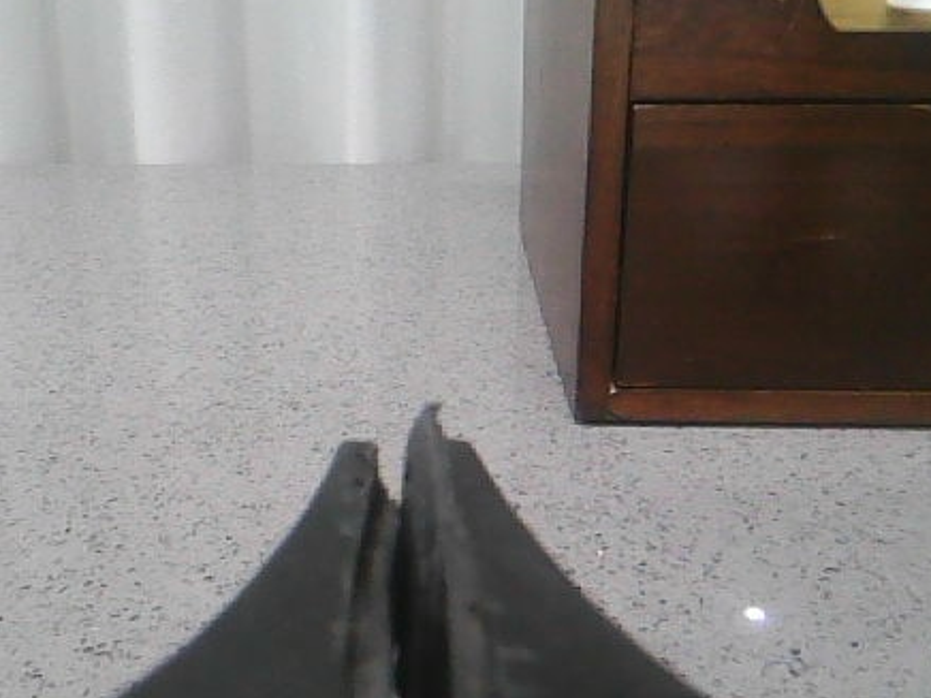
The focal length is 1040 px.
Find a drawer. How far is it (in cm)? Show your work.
Pixel: (874, 248)
Opposite edges: (851, 107), (851, 389)
Apparent span = 389 - 107 = 282 px
Physical span ~ 9.8 cm
Depth = focal length * physical span / apparent span = 1040 * 9.8 / 282 = 36.1 cm
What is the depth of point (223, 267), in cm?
55.3
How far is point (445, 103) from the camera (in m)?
0.77
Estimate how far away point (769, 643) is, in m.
0.26
